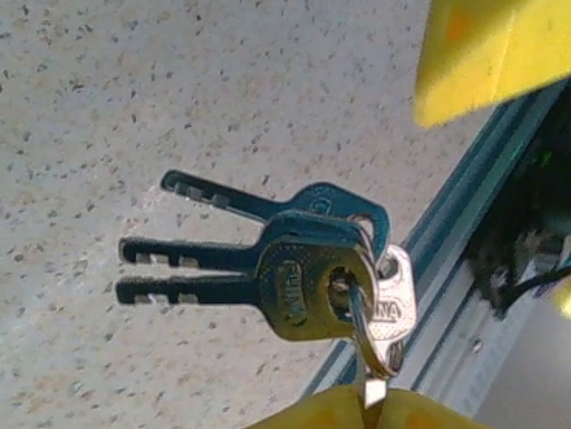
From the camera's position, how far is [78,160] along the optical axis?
0.208m

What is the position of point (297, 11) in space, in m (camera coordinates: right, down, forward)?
(0.006, -0.089, 0.263)

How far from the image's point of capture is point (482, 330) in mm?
425

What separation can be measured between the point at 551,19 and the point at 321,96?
181 mm

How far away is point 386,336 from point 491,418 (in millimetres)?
425

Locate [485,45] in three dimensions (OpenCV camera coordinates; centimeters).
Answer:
(3.5, -2.9, 10.1)

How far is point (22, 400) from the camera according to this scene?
206 millimetres

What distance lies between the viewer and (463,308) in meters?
0.401

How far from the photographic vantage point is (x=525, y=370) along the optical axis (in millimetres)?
492

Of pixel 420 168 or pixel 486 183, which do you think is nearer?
pixel 420 168

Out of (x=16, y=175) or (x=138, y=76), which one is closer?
(x=16, y=175)

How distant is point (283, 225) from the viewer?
0.283ft

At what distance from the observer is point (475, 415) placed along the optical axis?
437 millimetres

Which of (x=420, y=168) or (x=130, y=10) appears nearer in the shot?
(x=130, y=10)

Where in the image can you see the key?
(271, 282)

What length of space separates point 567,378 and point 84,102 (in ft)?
1.776

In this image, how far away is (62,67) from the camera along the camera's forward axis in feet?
0.655

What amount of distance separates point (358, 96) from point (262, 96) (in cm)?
6.2
